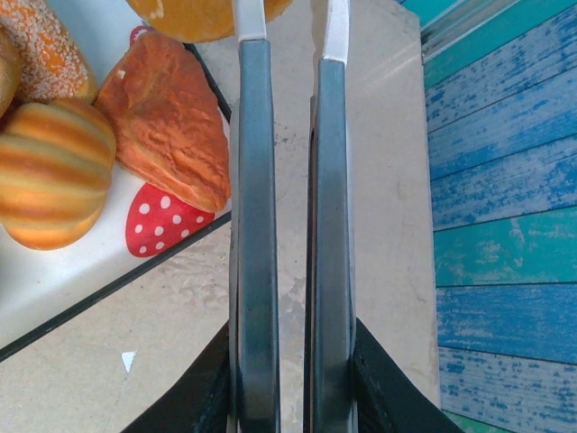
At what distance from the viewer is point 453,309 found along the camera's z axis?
47.9 centimetres

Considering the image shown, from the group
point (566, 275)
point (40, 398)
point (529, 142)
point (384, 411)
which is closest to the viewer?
point (384, 411)

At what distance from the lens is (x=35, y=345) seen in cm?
22.2

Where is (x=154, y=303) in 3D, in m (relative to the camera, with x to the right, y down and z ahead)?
(-0.101, 0.067, 0.265)

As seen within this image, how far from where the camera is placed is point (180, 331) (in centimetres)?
27.1

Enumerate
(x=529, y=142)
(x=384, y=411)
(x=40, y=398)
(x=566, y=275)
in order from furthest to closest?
(x=529, y=142), (x=566, y=275), (x=40, y=398), (x=384, y=411)

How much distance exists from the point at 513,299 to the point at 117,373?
0.420 meters

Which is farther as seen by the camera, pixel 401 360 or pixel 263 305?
pixel 401 360

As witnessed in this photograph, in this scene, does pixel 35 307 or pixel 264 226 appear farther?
pixel 35 307

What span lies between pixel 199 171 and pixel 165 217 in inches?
1.89

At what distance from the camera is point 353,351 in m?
0.077

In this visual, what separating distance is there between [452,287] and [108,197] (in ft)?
1.445

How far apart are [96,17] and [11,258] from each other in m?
0.191

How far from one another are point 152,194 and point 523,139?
0.436 meters

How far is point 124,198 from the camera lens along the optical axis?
265mm

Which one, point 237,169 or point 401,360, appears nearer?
point 237,169

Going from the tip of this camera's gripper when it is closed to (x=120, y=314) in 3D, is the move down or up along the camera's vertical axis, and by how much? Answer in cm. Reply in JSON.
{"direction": "down", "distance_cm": 3.9}

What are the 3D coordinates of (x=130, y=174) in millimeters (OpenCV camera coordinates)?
(-121, -30, 269)

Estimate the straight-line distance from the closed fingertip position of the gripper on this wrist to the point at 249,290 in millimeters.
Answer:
28

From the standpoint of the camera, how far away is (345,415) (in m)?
0.074

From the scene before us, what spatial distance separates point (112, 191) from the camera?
260mm

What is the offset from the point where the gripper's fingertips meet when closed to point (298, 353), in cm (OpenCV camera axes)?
(0.8, 9.4, 22.5)

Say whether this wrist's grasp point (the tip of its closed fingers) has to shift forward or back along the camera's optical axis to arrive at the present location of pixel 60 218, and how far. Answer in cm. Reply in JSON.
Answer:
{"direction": "forward", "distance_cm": 10.9}

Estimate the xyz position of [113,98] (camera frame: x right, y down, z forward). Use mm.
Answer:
(-124, -82, 248)

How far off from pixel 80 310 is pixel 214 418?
0.204 meters

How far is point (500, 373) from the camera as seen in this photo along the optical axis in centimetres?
41.1

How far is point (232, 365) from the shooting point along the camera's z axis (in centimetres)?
7.5
